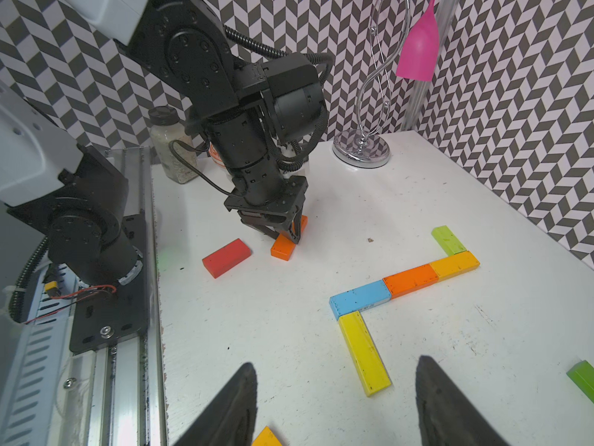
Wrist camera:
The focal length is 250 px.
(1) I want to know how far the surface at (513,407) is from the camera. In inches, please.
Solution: 10.6 in, roughly.
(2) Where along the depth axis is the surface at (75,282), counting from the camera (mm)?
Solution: Approximately 347 mm.
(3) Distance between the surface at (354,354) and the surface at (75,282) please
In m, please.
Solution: It's about 0.368 m.
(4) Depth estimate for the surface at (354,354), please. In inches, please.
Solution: 11.4 in, roughly.
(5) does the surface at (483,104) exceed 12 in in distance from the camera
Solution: yes
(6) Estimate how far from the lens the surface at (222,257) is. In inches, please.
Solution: 14.7 in from the camera.
